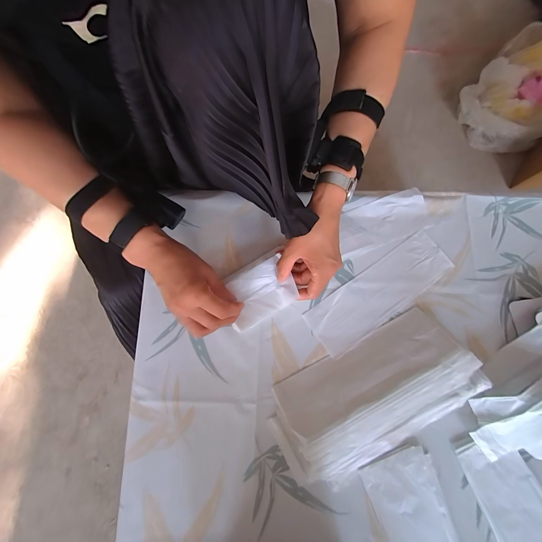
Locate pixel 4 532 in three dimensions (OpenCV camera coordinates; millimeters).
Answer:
(-778, 763, 733)

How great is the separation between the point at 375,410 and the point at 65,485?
3.117ft

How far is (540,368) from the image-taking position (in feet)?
1.156

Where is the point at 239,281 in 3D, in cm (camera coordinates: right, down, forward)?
(-4.8, 1.6, 38.0)

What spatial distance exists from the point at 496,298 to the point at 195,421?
49.9 cm

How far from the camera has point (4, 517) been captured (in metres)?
0.741

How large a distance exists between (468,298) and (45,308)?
1.191 metres

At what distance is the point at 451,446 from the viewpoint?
13.93 inches

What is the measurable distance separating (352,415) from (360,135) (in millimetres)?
359

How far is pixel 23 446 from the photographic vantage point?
783 mm

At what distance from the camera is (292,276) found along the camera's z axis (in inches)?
14.87

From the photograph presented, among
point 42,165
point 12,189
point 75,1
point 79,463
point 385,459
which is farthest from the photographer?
point 12,189

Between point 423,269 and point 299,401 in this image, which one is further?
point 423,269

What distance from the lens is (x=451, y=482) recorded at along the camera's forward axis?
343mm

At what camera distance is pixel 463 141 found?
103.2 cm

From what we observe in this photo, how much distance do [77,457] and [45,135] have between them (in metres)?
0.909

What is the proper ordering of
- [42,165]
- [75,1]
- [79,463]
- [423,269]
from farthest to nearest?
[79,463], [423,269], [42,165], [75,1]

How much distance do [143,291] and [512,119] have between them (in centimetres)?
130.2

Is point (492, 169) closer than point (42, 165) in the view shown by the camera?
No

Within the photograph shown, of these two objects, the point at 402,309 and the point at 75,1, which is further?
the point at 402,309

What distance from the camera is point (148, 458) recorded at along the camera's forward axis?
0.348 meters

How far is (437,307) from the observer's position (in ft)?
1.286

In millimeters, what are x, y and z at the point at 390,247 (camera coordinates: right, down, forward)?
(199, -39, 420)
